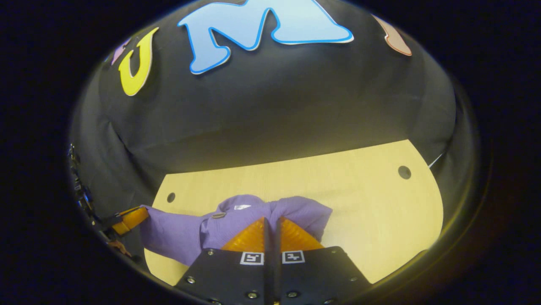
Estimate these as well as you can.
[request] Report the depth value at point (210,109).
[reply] 307 mm.
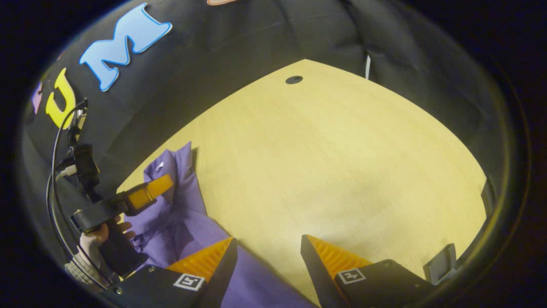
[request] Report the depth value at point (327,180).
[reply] 230 mm.
